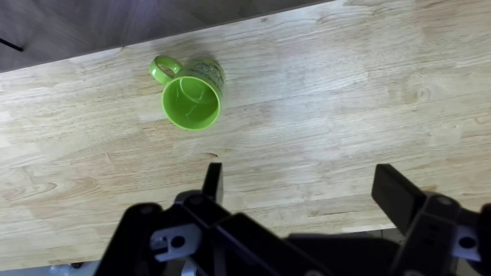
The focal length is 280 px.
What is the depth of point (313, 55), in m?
0.457
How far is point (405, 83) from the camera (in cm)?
47.6
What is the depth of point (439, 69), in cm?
46.2
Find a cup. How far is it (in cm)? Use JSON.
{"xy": [195, 86], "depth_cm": 47.9}
